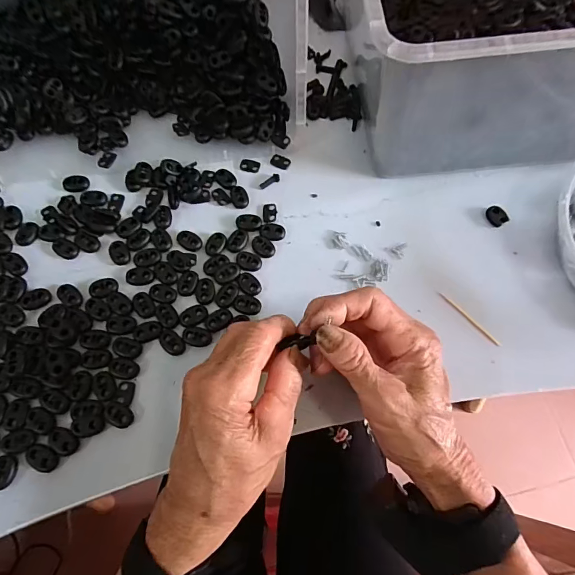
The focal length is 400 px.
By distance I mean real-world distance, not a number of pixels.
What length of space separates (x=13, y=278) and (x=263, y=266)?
0.20 metres

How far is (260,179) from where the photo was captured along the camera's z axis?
368mm

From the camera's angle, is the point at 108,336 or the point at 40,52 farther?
the point at 40,52

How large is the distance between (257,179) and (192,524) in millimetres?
277

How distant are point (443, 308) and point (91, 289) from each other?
281mm

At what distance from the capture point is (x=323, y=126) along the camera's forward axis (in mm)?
394

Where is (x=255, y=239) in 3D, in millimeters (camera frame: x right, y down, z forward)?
(-26, -39, 339)

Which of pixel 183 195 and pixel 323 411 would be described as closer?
pixel 323 411

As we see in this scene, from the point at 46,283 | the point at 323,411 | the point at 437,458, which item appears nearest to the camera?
the point at 437,458

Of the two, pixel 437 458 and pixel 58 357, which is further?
pixel 58 357

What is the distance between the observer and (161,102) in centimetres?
39.6

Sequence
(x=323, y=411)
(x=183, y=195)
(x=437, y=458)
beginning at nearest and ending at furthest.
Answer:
(x=437, y=458)
(x=323, y=411)
(x=183, y=195)

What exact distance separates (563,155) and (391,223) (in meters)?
0.16

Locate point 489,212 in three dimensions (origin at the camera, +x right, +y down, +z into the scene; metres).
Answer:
(0.175, -0.064, 0.346)

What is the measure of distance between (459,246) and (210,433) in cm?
25.7

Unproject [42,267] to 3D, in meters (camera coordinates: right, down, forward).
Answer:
(-0.199, -0.016, 0.328)

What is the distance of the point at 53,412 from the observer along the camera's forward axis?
280mm

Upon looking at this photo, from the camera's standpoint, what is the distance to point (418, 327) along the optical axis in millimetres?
242

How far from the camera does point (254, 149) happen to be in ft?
1.24

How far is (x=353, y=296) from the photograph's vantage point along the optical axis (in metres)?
0.24

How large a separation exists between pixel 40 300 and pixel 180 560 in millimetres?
219

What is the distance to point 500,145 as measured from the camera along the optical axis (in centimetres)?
34.1

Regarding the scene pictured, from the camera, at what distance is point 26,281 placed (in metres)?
0.32
